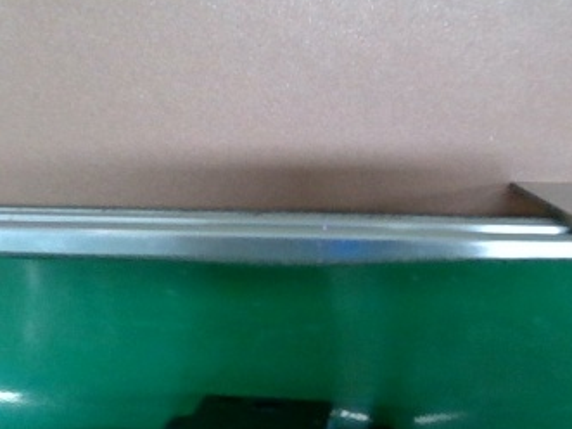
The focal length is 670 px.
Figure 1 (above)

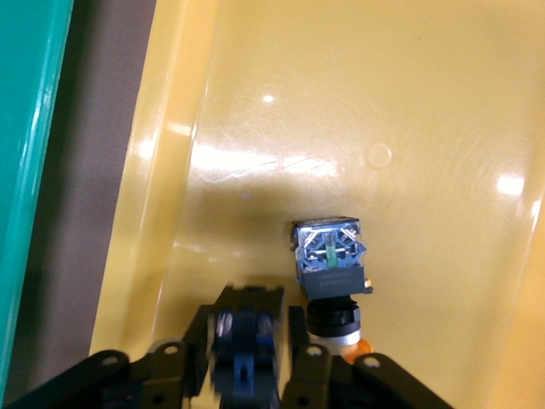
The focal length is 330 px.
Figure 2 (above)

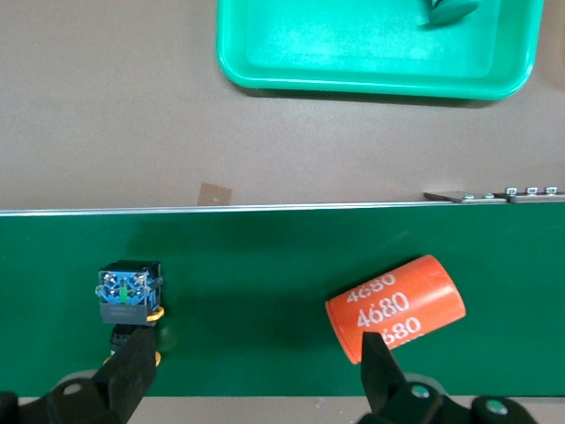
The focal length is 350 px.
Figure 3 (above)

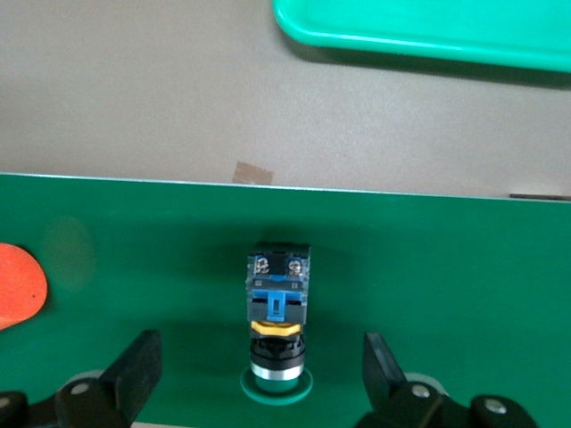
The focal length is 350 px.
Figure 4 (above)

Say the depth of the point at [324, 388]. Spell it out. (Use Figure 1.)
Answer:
Fifteen centimetres.
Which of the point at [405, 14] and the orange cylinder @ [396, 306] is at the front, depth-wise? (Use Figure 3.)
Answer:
The orange cylinder @ [396, 306].
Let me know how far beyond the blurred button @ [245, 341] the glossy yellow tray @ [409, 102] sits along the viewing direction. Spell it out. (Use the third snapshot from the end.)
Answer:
Seven centimetres.
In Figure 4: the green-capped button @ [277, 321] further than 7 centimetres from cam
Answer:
Yes.
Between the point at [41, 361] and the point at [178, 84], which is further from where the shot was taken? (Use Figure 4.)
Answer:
The point at [178, 84].
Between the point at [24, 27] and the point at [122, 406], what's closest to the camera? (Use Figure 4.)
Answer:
The point at [122, 406].
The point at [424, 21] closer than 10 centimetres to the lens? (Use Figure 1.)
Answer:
No.
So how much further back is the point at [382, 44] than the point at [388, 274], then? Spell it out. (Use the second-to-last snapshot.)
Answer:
Five centimetres.
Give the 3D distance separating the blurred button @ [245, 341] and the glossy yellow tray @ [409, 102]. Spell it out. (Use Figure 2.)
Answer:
Sixteen centimetres.
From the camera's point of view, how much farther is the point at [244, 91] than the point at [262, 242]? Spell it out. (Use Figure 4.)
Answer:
Seven centimetres.
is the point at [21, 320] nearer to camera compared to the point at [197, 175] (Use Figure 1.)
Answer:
Yes.
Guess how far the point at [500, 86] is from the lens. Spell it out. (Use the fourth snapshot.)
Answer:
Twenty-four centimetres.
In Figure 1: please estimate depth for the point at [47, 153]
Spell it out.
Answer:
Twenty-one centimetres.
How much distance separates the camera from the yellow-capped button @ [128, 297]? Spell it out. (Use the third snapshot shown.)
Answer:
Twenty-four centimetres.
